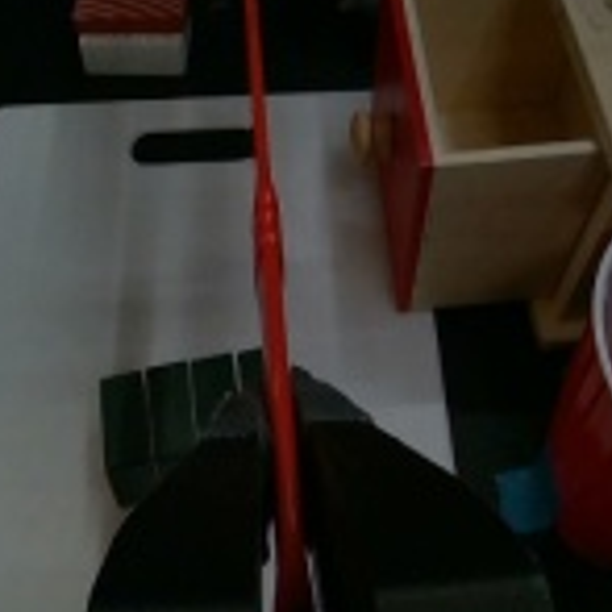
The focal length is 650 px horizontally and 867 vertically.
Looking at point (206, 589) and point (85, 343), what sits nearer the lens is point (206, 589).
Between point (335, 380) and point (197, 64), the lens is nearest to point (335, 380).
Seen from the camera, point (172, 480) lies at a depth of 96 millimeters.
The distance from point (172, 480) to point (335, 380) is 263 millimeters.
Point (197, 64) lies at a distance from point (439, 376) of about 241 millimeters.
